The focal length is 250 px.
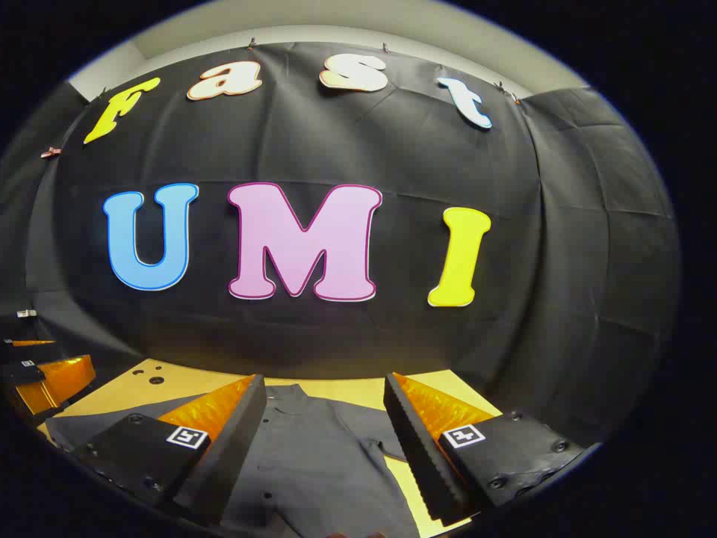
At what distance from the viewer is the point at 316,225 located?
0.532m

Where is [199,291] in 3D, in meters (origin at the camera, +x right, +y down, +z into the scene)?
(-0.391, 0.061, 0.499)

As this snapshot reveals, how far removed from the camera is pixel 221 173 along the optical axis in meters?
0.467

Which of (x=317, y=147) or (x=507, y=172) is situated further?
(x=507, y=172)

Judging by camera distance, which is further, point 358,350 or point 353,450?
point 358,350

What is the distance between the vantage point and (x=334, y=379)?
0.667 m

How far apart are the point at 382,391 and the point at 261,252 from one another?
1.776 ft

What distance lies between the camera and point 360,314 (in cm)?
59.9

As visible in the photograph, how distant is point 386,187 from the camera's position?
0.567 meters

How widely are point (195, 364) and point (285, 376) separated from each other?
310 mm

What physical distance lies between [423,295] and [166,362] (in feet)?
2.894

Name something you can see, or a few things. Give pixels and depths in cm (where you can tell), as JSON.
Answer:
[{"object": "sleeve", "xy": [88, 426]}, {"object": "shirt", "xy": [305, 448], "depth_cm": 33.6}]

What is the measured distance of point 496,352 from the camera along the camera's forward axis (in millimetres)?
733

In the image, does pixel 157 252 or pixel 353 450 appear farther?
pixel 157 252

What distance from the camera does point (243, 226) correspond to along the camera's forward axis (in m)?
0.495

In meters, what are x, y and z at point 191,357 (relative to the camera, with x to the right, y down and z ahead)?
(-0.514, 0.320, 0.572)

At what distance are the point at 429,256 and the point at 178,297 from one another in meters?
0.669

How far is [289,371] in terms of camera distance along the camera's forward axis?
63.4 centimetres
